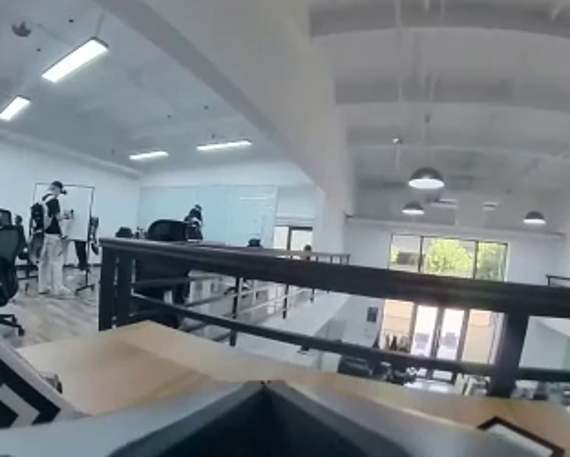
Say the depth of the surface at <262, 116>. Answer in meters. 2.360 meters
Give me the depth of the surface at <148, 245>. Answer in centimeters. 102.4 centimeters
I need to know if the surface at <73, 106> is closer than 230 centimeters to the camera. no
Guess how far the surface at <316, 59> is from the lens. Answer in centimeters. 343.7 centimeters
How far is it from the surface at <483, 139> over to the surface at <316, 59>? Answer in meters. 3.402 meters
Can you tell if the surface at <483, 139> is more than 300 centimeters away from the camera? yes
